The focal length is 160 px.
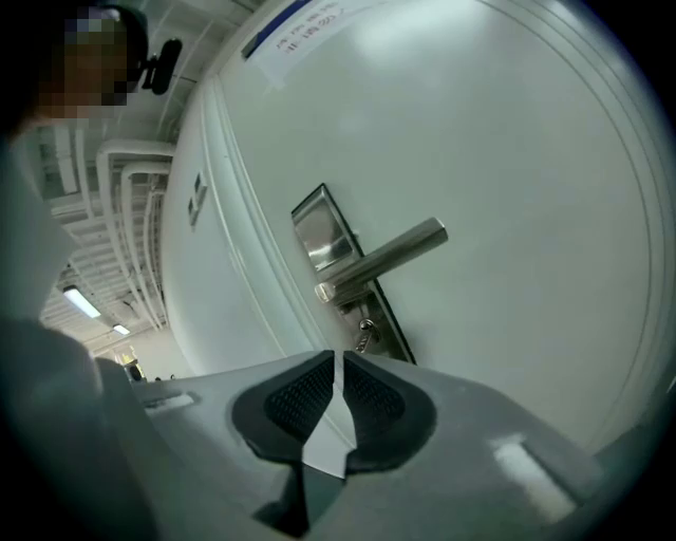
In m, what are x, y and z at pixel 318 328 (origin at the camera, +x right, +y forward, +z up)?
(-0.034, 0.255, -0.097)

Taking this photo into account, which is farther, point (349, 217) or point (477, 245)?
point (349, 217)

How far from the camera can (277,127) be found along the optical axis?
208 mm

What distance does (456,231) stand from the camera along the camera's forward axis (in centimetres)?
13.5

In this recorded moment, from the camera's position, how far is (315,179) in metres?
0.198

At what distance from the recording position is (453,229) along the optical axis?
136mm

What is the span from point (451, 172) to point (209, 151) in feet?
1.736

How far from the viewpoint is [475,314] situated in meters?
0.139

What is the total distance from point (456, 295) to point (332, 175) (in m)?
0.203

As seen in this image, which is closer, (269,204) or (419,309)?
(419,309)

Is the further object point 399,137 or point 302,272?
point 302,272

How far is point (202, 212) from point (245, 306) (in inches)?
13.22

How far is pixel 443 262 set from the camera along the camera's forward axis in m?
0.148

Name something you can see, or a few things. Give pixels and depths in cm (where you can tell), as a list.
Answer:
- steel plate [329,245]: 20.0 cm
- small key [364,335]: 20.4 cm
- lever handle [385,257]

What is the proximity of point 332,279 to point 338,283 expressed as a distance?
13 mm

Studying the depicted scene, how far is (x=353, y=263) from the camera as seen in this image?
0.183 meters

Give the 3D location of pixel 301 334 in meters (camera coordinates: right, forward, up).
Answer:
(-0.065, 0.264, -0.114)

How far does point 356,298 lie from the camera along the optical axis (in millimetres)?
197
